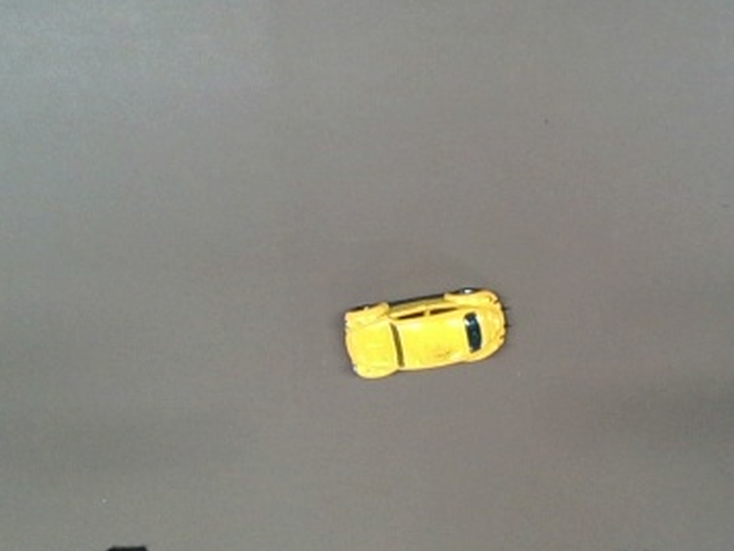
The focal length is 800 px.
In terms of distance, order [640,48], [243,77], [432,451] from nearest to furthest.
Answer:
[640,48]
[243,77]
[432,451]

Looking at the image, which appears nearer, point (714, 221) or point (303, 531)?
point (714, 221)

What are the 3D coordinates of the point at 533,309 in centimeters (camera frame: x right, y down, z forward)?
(11.2, 2.3, 52.6)

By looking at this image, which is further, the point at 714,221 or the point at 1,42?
the point at 1,42

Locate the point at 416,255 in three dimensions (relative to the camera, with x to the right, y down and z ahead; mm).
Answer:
(34, -13, 530)

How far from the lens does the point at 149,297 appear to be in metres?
0.559

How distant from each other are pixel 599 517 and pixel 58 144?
0.448m

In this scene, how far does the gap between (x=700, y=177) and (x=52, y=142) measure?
0.425m

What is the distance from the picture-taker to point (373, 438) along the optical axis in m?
0.559

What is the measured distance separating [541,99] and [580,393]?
199 millimetres

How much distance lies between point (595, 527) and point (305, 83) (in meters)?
0.364

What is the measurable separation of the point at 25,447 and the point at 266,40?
0.337 meters

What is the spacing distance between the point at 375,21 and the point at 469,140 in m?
0.096

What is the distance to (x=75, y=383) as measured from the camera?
579 millimetres

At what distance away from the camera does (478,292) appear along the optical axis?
51.5 centimetres

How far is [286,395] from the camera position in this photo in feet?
1.841

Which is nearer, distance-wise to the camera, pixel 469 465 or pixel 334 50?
pixel 334 50

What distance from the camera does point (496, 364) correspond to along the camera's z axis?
0.537 m

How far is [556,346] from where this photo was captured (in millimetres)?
529

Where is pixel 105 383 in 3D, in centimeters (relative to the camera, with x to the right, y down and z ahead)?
(-18.2, 7.6, 57.6)

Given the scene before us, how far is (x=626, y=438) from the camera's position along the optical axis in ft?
1.753

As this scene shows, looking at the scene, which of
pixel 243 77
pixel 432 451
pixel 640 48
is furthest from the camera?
pixel 432 451

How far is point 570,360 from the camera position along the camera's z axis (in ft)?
1.737
